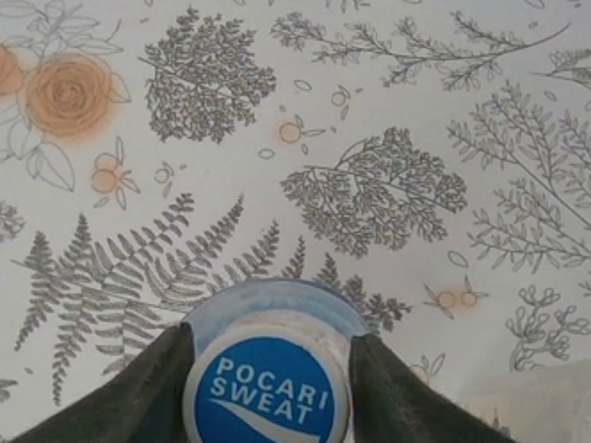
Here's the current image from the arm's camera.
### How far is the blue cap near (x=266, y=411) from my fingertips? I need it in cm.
2.8 cm

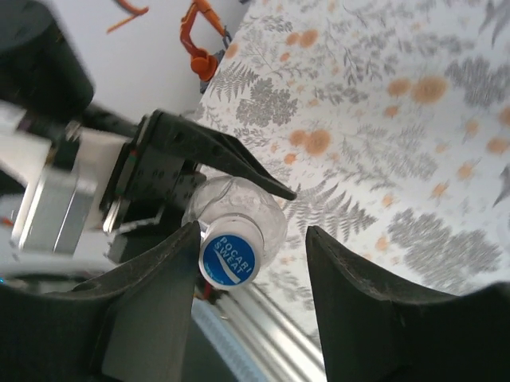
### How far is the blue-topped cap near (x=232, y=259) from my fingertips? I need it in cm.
1.7 cm

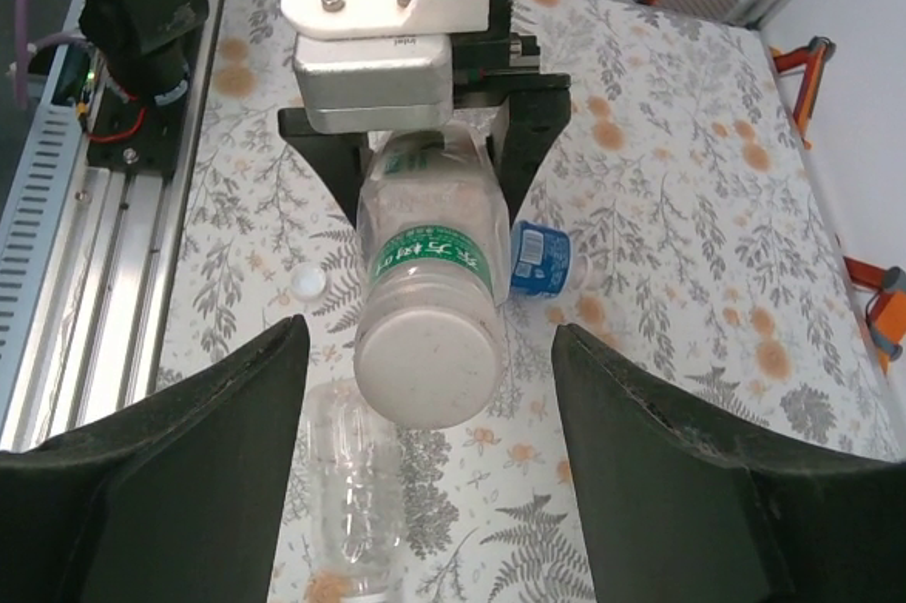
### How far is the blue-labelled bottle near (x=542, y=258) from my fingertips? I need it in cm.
38.4 cm

